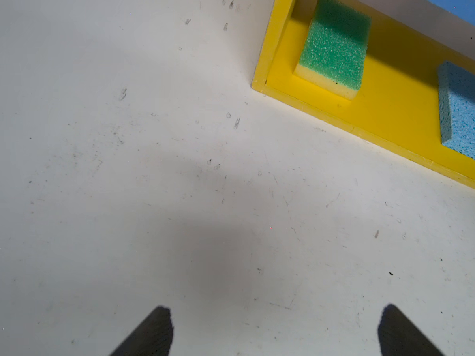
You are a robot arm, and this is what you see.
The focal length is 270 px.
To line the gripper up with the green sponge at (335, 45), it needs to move 6.4 cm to the right.
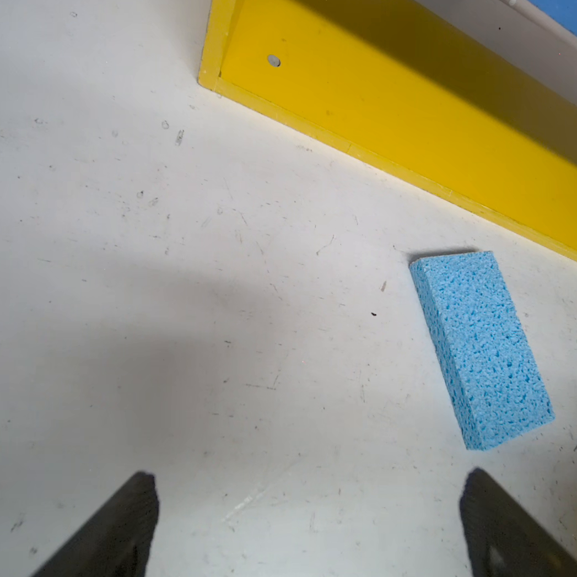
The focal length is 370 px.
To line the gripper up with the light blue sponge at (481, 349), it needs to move 11.8 cm to the right.
